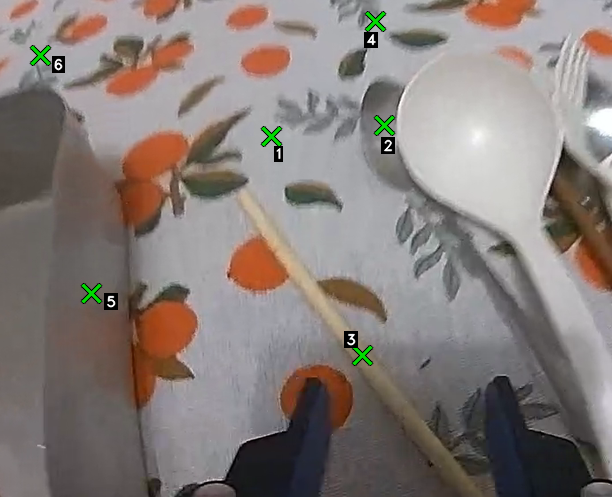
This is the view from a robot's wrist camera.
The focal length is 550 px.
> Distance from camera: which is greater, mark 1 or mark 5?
Mark 1
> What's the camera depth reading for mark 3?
About 6.2 in
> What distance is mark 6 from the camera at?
About 10.5 in
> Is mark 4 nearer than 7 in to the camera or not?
No
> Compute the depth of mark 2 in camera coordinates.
About 7.4 in
